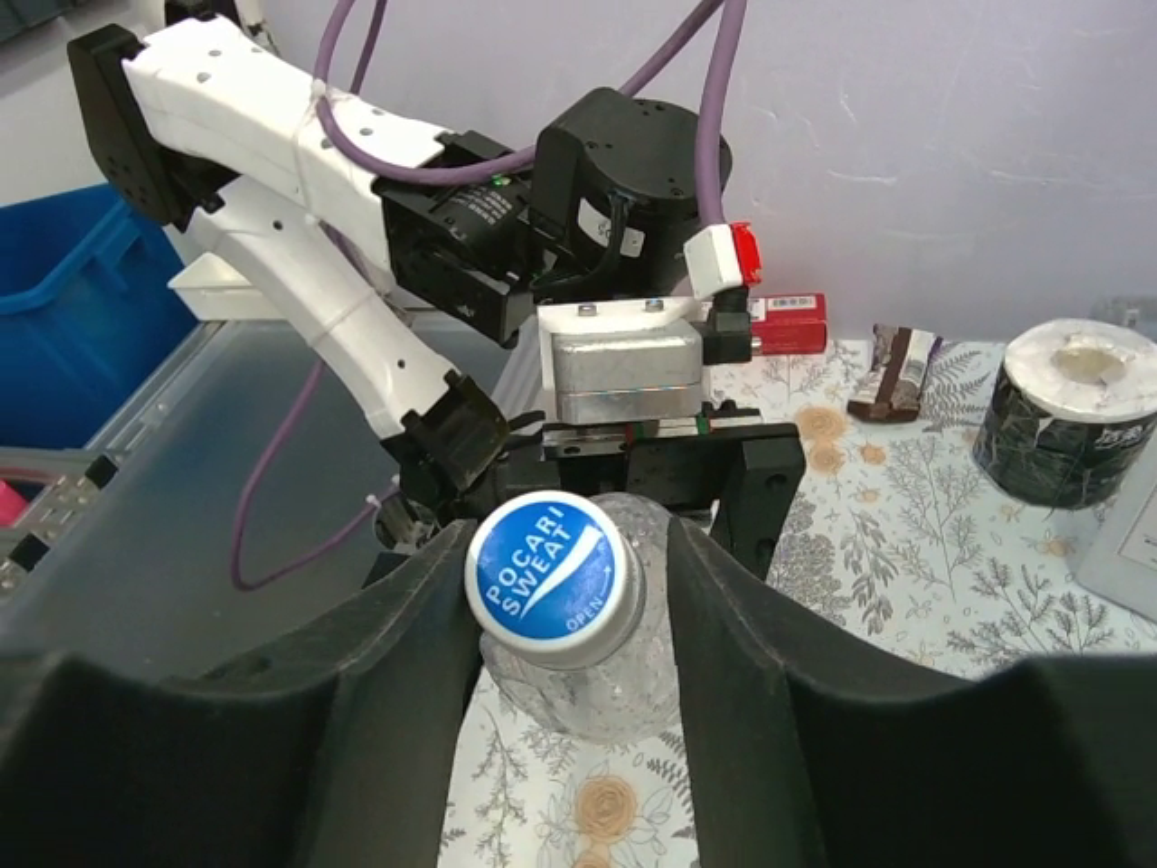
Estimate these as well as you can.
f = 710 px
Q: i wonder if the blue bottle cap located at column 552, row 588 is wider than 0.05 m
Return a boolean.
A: False
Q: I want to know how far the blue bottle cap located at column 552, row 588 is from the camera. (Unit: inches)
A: Relative to the camera, the blue bottle cap located at column 552, row 588 sits at a depth of 4.8 in.
